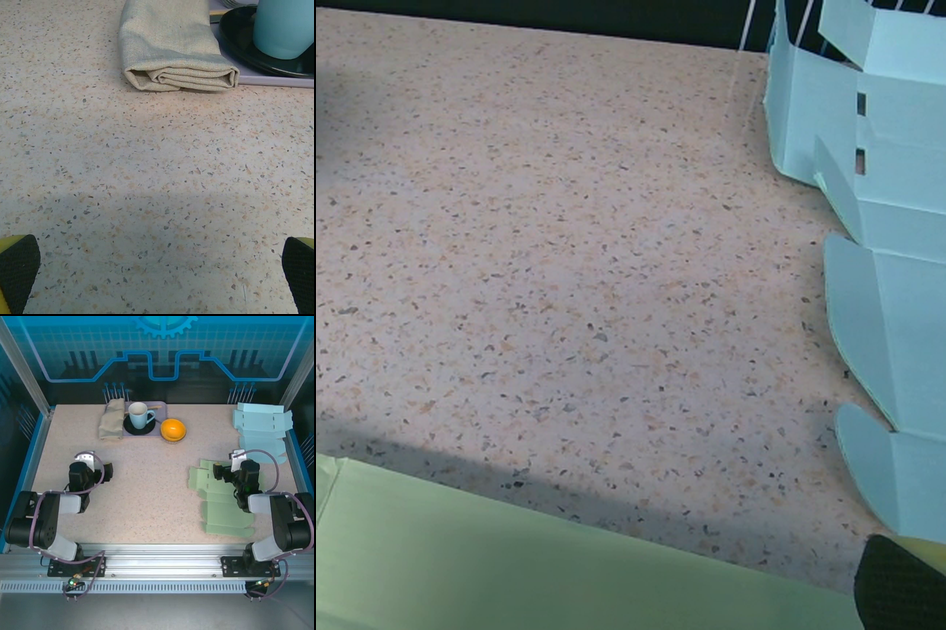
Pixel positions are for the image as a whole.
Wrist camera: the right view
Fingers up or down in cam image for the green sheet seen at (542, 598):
down
